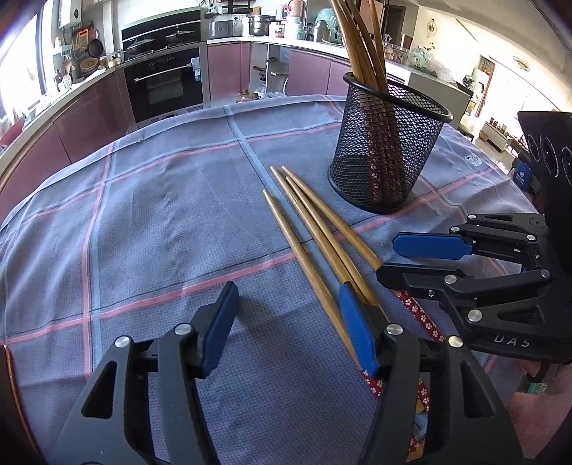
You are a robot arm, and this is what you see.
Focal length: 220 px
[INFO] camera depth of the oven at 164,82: 1.52 m
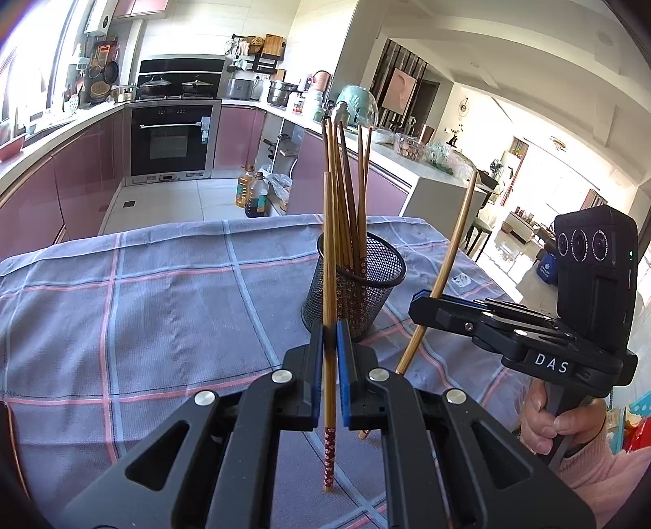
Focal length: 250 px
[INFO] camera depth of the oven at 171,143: 1.73 m
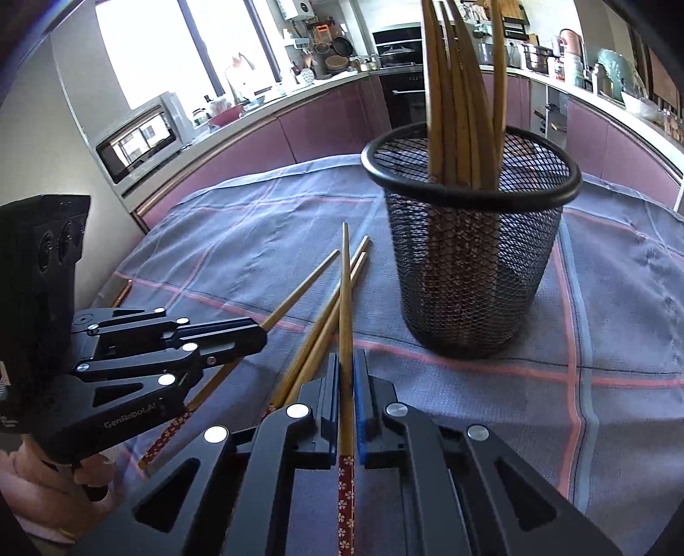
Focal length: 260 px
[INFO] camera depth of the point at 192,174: 0.63 m
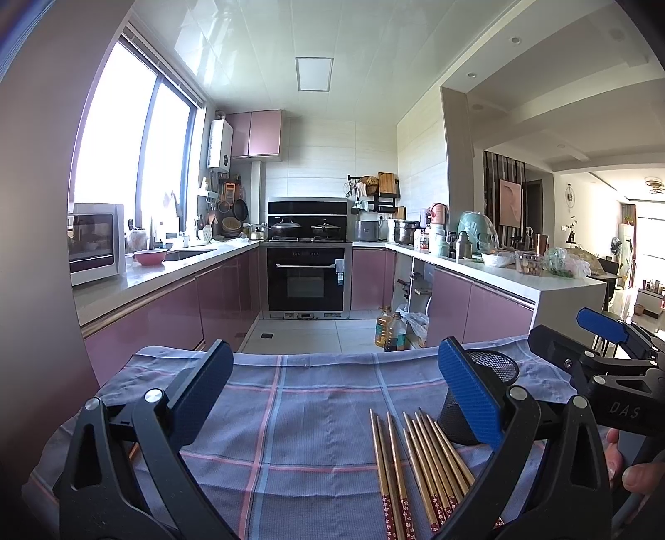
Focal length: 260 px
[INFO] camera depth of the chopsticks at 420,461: 0.21 m
